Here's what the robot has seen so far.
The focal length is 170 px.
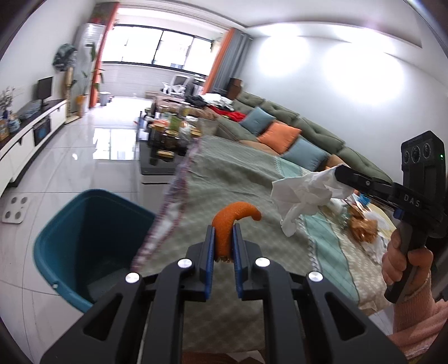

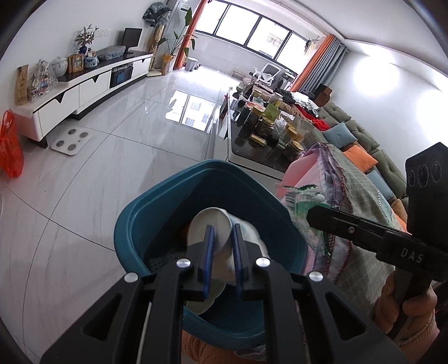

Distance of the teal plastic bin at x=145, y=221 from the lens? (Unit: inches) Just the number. 7.2
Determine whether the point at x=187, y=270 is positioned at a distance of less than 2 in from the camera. no
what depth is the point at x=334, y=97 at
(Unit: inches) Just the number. 101.1
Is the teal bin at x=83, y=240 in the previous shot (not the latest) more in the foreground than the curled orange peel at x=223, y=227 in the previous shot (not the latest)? no
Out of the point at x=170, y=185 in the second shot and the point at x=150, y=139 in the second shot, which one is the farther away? point at x=150, y=139 in the second shot
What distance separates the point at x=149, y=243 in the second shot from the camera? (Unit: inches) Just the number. 9.5
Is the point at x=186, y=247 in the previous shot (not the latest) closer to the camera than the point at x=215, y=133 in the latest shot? yes
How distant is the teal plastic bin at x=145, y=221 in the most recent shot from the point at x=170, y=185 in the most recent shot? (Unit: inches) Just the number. 2.0
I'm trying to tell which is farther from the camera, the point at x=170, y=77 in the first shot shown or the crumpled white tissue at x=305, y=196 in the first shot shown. point at x=170, y=77 in the first shot shown
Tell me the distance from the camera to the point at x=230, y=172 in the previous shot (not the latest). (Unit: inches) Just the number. 12.4
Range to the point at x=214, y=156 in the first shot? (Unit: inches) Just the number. 12.7
